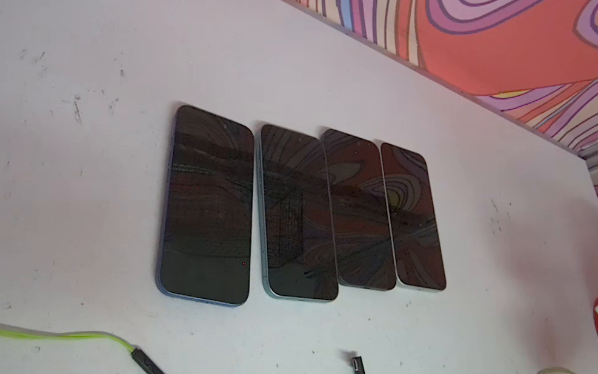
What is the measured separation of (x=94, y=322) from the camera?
0.747ft

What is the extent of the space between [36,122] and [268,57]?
0.237m

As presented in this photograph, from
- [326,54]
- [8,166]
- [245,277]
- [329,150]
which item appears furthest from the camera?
[326,54]

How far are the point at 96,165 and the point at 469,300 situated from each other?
394 mm

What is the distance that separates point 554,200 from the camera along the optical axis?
2.208ft

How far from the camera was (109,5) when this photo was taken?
0.339m

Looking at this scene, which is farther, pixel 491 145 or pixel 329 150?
pixel 491 145

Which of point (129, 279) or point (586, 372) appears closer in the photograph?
point (129, 279)

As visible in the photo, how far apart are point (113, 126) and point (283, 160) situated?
148 millimetres

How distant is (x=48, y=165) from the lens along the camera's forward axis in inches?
9.93

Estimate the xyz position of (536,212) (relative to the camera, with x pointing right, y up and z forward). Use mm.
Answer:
(317, -39, 624)

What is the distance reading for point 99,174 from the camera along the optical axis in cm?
27.1

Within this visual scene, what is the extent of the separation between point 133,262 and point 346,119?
0.283m

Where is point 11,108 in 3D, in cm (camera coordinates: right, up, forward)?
(-19.4, 5.1, 25.3)

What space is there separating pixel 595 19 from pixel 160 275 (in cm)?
62.6

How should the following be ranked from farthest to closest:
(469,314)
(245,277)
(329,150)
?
(469,314)
(329,150)
(245,277)

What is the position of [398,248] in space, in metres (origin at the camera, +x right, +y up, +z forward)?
(0.094, -0.059, 0.419)

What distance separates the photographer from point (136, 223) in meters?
0.272

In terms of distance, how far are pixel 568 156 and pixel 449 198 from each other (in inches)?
14.24

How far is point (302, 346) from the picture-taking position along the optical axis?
312 millimetres

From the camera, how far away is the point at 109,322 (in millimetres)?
233

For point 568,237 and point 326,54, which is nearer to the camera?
point 326,54

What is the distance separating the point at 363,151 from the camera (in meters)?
0.446
